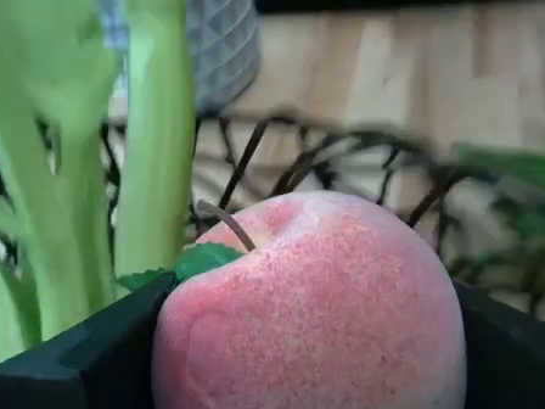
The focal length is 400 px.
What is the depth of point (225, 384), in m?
0.072
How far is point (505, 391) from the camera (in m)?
0.073
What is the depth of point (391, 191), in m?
0.243
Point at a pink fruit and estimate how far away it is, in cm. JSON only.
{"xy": [307, 321], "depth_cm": 7.2}
